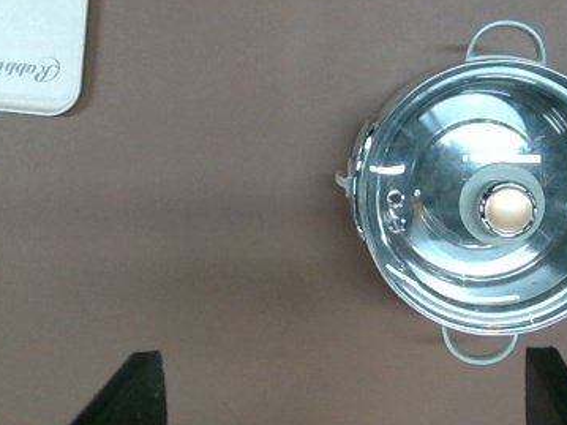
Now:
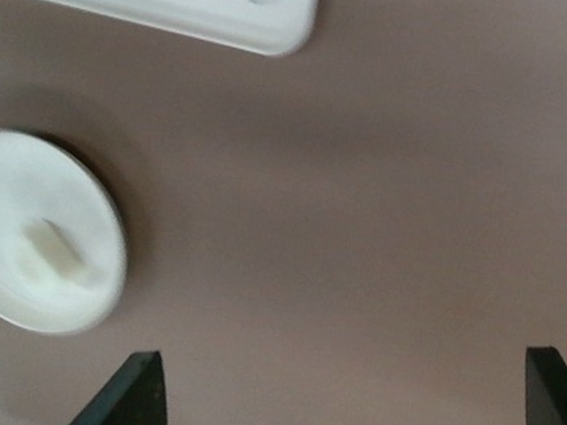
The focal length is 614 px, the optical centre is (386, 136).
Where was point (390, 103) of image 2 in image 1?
[146, 139]
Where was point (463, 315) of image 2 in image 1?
[223, 294]
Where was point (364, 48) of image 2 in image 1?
[122, 102]
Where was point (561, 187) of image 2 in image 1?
[274, 180]
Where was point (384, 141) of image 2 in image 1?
[145, 168]
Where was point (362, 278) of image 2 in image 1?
[142, 281]
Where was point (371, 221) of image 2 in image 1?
[144, 232]
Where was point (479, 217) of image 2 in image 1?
[222, 213]
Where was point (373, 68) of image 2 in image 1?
[131, 116]
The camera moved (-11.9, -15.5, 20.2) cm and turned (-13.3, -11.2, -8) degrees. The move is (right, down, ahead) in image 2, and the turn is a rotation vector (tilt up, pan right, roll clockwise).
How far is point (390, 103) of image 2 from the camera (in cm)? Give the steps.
Match in image 1: (146, 139)
Lens distortion: small
Without the rotation = (146, 139) rotated by (13.3, 11.2, 8) degrees = (283, -27)
Parallax in y = -27 − 103 = -130 px
Pixels from centre = -27 − 136 = -163 px
Depth = (focal length × move down − pixels from centre × move ahead) / parallax = (614 × (-15.5) − (-163) × 20.2) / (-130) = (-9517 − (-3292.6)) / (-130) = -6224.4 / (-130) = 47.9 cm
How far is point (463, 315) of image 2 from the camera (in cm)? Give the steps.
Match in image 1: (223, 294)
Lens distortion: small
Without the rotation = (223, 294) rotated by (13.3, 11.2, 8) degrees = (340, 131)
Parallax in y = 131 − 315 = -184 px
Pixels from centre = 131 − 136 = -5 px
Depth = (focal length × move down − pixels from centre × move ahead) / parallax = (614 × (-15.5) − (-5) × 20.2) / (-184) = (-9517 − (-101)) / (-184) = -9416 / (-184) = 51.2 cm
